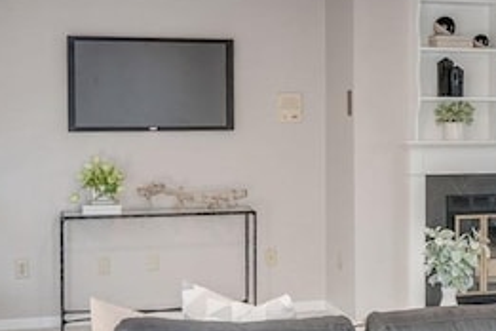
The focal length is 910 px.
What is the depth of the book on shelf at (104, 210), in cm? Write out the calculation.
Opposite edges: (81, 209), (122, 209)
Real size ≈ 25.6 cm
Size in the image = 122 − 81 = 41 px
Distance from the camera = focal length × real size ÷ size in the image = 910 × 25.6 ÷ 41 = 568.2 cm
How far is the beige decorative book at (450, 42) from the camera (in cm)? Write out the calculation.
Opposite edges: (427, 41), (473, 41)
Real size ≈ 28.8 cm
Size in the image = 473 − 427 = 46 px
Distance from the camera = focal length × real size ÷ size in the image = 910 × 28.8 ÷ 46 = 569.7 cm
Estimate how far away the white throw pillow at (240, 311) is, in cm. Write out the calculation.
Opposite edges: (180, 300), (294, 310)
Real size ≈ 34.3 cm
Size in the image = √((294 − 180)² + (310 − 300)²) = 114 px
Distance from the camera = focal length × real size ÷ size in the image = 910 × 34.3 ÷ 114 = 273.8 cm
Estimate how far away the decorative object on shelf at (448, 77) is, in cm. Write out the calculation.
Opposite edges: (449, 58), (449, 97)
Real size ≈ 25.4 cm
Size in the image = 97 − 58 = 39 px
Distance from the camera = focal length × real size ÷ size in the image = 910 × 25.4 ÷ 39 = 592.7 cm
